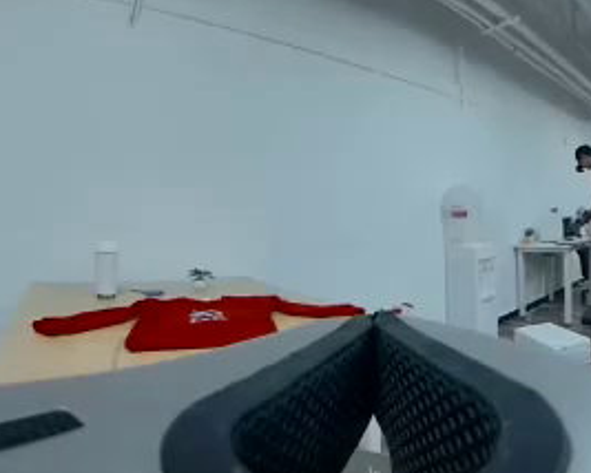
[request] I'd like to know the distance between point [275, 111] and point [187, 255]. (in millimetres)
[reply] Approximately 920 millimetres.
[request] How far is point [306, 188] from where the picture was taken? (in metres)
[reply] Approximately 1.980 metres.
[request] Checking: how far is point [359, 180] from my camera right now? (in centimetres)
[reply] Approximately 213.8 centimetres.
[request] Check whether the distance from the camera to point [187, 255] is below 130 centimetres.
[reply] No.
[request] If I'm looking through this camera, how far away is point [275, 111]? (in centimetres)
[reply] Approximately 186.8 centimetres.
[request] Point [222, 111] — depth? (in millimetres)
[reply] Approximately 1745 millimetres.
